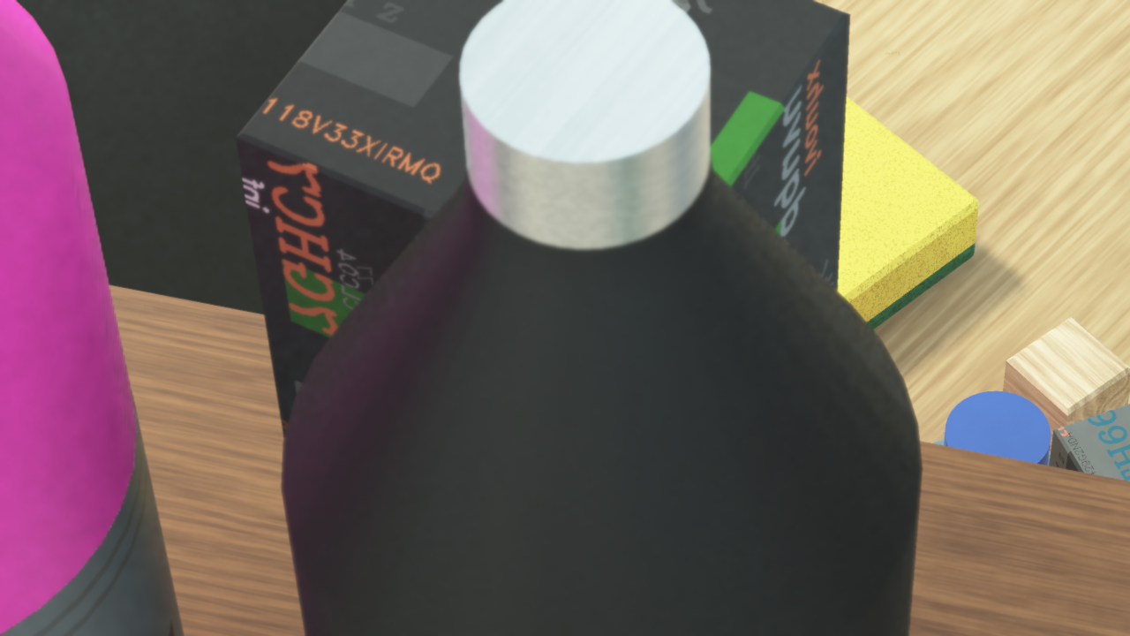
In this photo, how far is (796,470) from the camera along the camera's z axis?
1.483ft

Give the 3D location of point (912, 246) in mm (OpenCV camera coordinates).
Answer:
(117, -24, 1186)

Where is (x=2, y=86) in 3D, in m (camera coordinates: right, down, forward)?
(-0.082, -0.034, 0.509)

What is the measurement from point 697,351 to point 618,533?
0.085 feet

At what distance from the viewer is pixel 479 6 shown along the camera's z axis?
58.0 centimetres

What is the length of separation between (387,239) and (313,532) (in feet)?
0.34

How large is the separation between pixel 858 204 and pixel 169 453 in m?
0.47

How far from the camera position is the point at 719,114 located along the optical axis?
0.56m

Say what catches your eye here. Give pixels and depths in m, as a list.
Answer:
- cube (1068, 375): 1.149 m

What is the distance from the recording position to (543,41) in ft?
1.39

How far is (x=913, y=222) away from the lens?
119.3 centimetres

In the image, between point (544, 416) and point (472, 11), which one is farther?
point (472, 11)

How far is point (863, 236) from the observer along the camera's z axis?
1.19 meters

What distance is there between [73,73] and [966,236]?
0.41 m

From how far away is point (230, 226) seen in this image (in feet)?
5.18

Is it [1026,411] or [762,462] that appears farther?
[1026,411]

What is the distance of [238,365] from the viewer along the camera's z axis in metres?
0.79
